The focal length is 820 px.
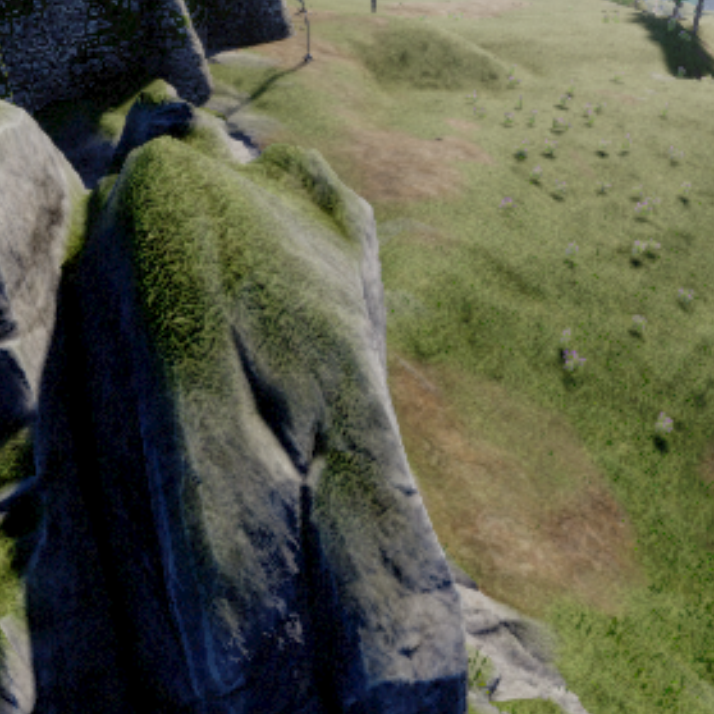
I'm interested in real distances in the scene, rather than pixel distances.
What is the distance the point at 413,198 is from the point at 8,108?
21994mm

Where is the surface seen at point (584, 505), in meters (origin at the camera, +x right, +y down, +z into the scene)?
(5.99, 3.87, 21.14)

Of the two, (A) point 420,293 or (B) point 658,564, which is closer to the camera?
(B) point 658,564

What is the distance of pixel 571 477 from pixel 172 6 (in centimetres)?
2554

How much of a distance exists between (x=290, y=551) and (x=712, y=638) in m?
16.0

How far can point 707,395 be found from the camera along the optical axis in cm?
2639

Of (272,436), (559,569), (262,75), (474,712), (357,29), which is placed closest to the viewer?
(272,436)

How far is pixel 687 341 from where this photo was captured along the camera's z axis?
28.0 metres

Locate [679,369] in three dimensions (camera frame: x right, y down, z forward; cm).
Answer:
(1070, 42, 2660)

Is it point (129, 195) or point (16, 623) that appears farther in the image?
point (129, 195)

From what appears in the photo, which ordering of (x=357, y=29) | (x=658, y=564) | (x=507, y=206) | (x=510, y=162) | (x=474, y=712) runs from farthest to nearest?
(x=357, y=29)
(x=510, y=162)
(x=507, y=206)
(x=658, y=564)
(x=474, y=712)

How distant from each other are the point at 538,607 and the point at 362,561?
1079 cm

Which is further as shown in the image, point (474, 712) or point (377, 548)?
point (474, 712)

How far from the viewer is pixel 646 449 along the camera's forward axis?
79.5ft

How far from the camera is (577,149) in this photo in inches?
1457

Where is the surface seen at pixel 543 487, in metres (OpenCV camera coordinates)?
(4.85, 3.35, 20.87)

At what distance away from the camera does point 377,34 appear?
44.4 meters

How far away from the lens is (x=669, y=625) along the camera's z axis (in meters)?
18.9

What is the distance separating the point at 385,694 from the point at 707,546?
58.8ft

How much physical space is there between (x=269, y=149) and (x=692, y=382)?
806 inches

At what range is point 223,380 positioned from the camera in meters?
7.08

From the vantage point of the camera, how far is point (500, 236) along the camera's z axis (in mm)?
28452

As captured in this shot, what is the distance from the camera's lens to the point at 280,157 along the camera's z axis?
10337 mm
